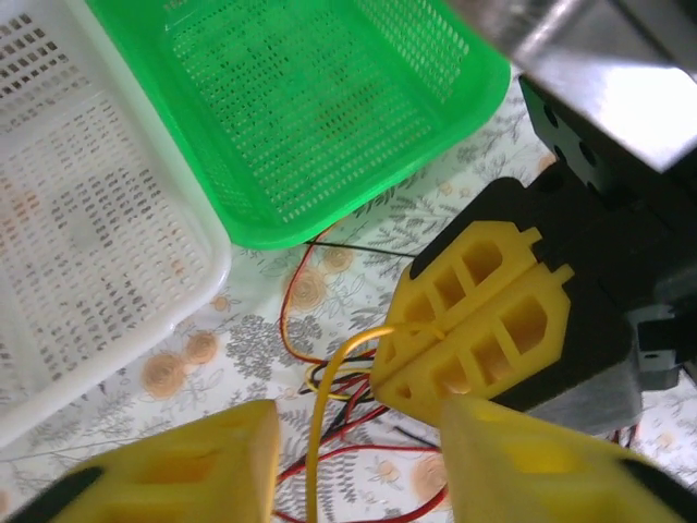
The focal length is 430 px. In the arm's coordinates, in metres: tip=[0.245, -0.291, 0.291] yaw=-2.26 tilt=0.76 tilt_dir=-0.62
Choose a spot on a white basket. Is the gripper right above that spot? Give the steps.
White basket: pixel (114, 244)
Spot straight below the gripper: (382, 401)
Gap right in the image ≈ -0.254 m
Gap up in the image ≈ 0.147 m
Image right, in the arm's axes = (cos(yaw), sin(yaw)) = (cos(-2.26), sin(-2.26)) = (-0.636, -0.772)
Image up, in the arm's axes = (-sin(yaw), cos(yaw)) = (0.772, -0.636)
Move = gap right * image right + gap up * image up = -0.254 * (-0.636, -0.772) + 0.147 * (0.772, -0.636) = (0.275, 0.103) m
Goal = tip + move = (0.245, -0.291) + (0.275, 0.103) = (0.520, -0.188) m
Distance to move = sqrt(0.275^2 + 0.103^2) = 0.294 m
Lined up (within 0.02 m)? 0.294 >= 0.02, so no
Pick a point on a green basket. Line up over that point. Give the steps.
Green basket: pixel (298, 106)
Spot straight below the gripper: (382, 401)
Gap right in the image ≈ -0.073 m
Gap up in the image ≈ 0.287 m
Image right, in the arm's axes = (cos(yaw), sin(yaw)) = (cos(-2.26), sin(-2.26)) = (-0.636, -0.772)
Image up, in the arm's axes = (-sin(yaw), cos(yaw)) = (0.772, -0.636)
Move = gap right * image right + gap up * image up = -0.073 * (-0.636, -0.772) + 0.287 * (0.772, -0.636) = (0.268, -0.126) m
Goal = tip + move = (0.245, -0.291) + (0.268, -0.126) = (0.513, -0.417) m
Distance to move = sqrt(0.268^2 + (-0.126)^2) = 0.296 m
Lined up already (within 0.02 m)? 0.296 >= 0.02, so no
